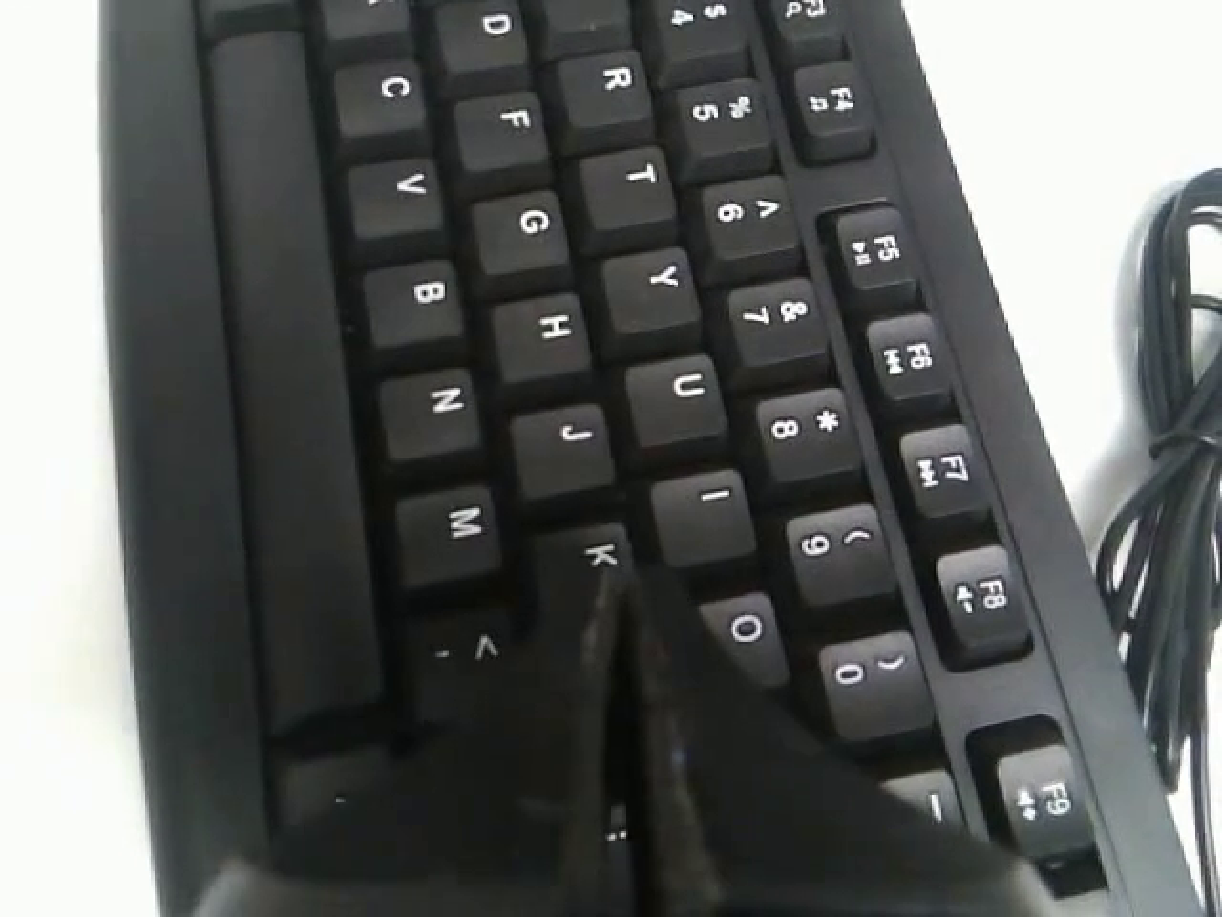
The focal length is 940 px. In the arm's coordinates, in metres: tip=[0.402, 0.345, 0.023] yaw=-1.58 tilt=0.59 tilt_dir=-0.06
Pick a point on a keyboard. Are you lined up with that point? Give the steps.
Keyboard: at (514, 230)
Going straight down, the gripper lands at: (613, 679)
Gap right in the picture ~ -0.018 m
Gap up in the picture ~ 0.072 m
Picture right, in the arm's axes = (cos(yaw), sin(yaw)) = (cos(-1.58), sin(-1.58)) = (-0.009, -1.000)
Picture up, in the arm's axes = (-sin(yaw), cos(yaw)) = (1.000, -0.009)
Move = gap right * picture right + gap up * picture up = -0.018 * (-0.009, -1.000) + 0.072 * (1.000, -0.009) = (0.072, 0.017) m
Goal = tip + move = (0.402, 0.345) + (0.072, 0.017) = (0.474, 0.362) m
Length of the move = sqrt(0.072**2 + 0.017**2) = 0.074 m
Lined up (within 0.02 m)? 0.074 >= 0.02, so no
